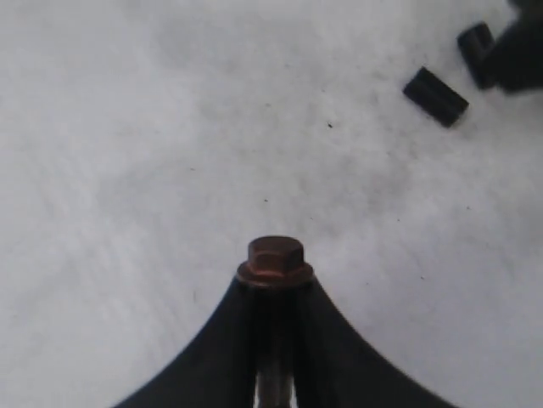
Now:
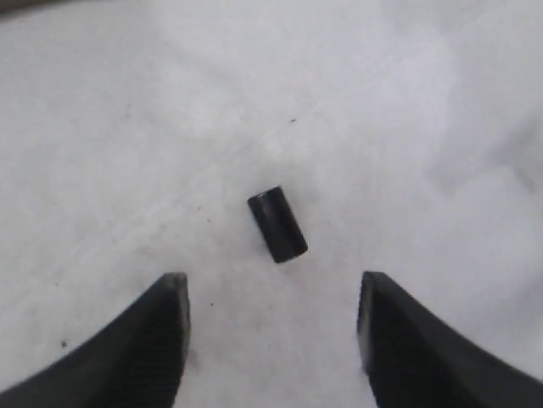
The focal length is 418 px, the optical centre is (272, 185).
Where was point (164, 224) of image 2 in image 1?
[392, 61]
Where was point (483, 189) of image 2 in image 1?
out of view
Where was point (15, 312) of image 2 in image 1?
[292, 116]
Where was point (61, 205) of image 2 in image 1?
[317, 45]
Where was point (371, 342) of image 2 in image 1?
on the gripper
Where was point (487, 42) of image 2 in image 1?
out of view
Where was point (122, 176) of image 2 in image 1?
[359, 24]
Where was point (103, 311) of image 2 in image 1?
[349, 121]
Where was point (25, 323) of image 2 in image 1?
[298, 124]
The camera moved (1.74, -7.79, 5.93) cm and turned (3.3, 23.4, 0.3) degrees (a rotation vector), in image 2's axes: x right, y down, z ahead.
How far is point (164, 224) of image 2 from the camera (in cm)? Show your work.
In image 1: (392, 61)
Lens distortion: small
Without the rotation = (392, 61) rotated by (-3.3, -23.4, -0.3) degrees = (217, 90)
Shift in y = 90 − 224 = -134 px
Pixels from centre = 90 − 185 = -95 px
Depth = (focal length × move down − pixels from centre × move ahead) ÷ shift = (418 × (-7.79) − (-95) × 5.93) ÷ (-134) = (-3256.22 − (-563.35)) ÷ (-134) = -2692.87 ÷ (-134) = 20.1 cm
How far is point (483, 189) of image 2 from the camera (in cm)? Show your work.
In image 1: out of view, so can't triangulate
Depth ≈ 29.3 cm
